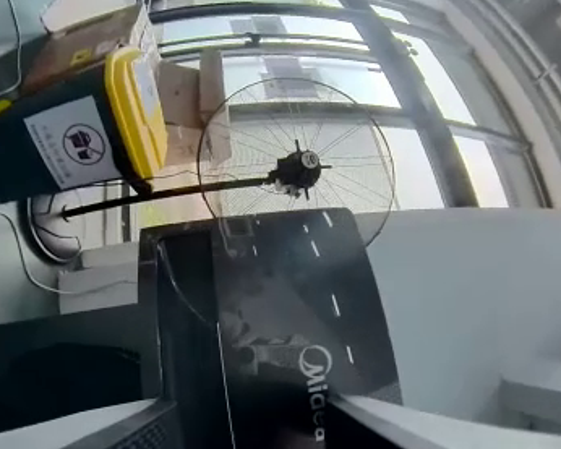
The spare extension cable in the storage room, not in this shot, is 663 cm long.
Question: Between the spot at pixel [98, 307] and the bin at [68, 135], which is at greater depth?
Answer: spot at pixel [98, 307]

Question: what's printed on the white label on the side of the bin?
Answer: A dark prohibition-style symbol, a circle with a slash over a picture, with some text beside it.

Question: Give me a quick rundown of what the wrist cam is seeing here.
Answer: It's an indoor spot by large windows, and the view looks turned on its side. There's a black appliance in the foreground, with a standing fan, a dark bin with a yellow lid and some cardboard boxes behind it. Parts of the gripper show along the bottom edge.

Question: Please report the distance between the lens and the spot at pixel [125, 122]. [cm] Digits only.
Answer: 55.6

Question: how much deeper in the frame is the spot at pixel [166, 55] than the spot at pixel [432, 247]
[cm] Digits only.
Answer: 72.7

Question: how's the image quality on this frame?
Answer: Soft and a bit blurry, with bright windows

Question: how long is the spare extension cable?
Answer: 663 cm

